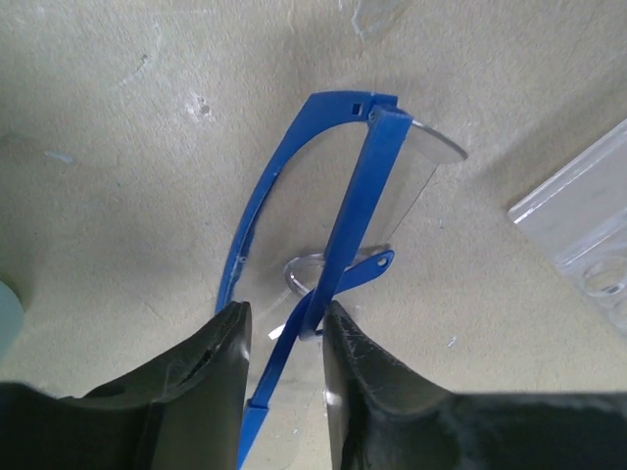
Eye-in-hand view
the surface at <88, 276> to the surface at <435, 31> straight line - 15 centimeters
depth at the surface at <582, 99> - 13 centimeters
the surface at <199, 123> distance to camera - 14 centimeters
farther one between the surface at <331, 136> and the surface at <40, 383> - the surface at <40, 383>
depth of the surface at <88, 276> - 16 centimeters
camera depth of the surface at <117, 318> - 17 centimeters
